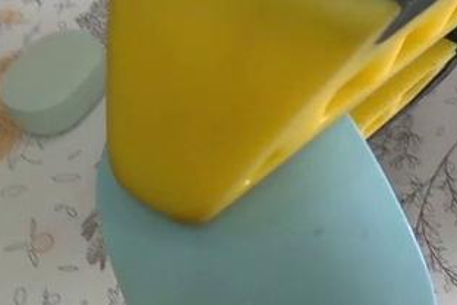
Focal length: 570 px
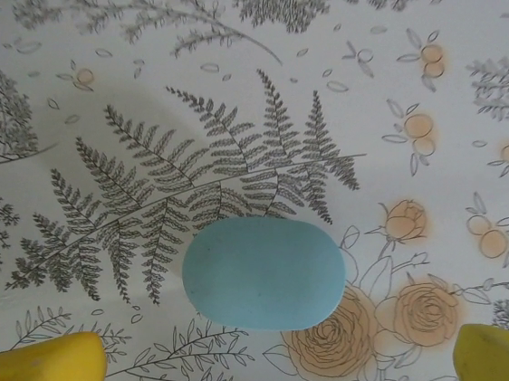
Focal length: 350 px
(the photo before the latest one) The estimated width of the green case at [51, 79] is 0.059 m.
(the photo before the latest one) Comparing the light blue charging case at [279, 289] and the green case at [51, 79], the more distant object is the green case.
